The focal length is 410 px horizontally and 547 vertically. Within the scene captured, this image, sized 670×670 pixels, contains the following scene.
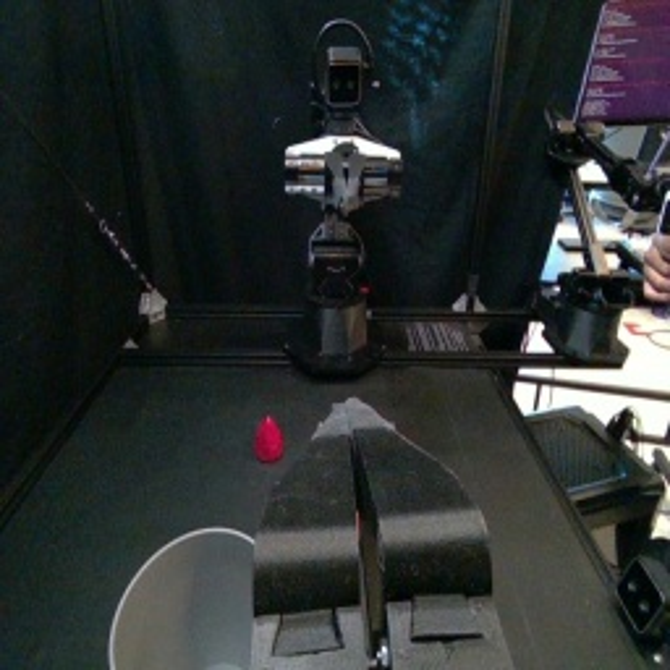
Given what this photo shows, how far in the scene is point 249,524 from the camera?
21.77 inches

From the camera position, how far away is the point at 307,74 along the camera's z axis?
94.7cm

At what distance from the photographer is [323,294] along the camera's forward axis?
802 mm
